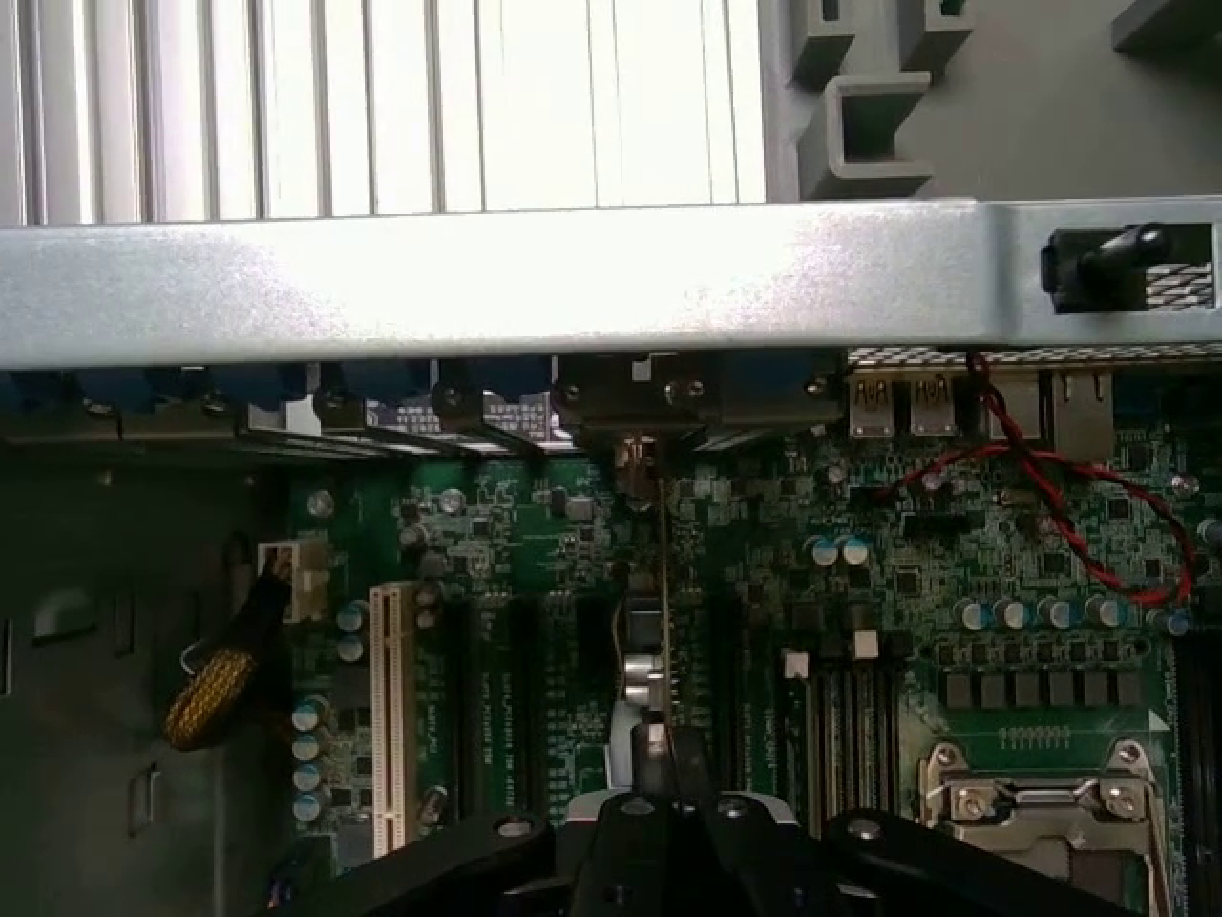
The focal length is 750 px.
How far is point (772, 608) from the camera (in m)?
0.235
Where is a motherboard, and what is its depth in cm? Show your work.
Location: (909, 654)
Endpoints: (289, 636), (1176, 681)
Size in pixels = sqrt((1176 - 289)^2 + (681 - 636)^2) = 888 px
Real size: about 27.7 cm
Distance = focal length * real size / size in pixels = 750 * 27.7 / 888 = 23.4 cm
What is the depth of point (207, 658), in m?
0.172
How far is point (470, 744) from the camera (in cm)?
23.5
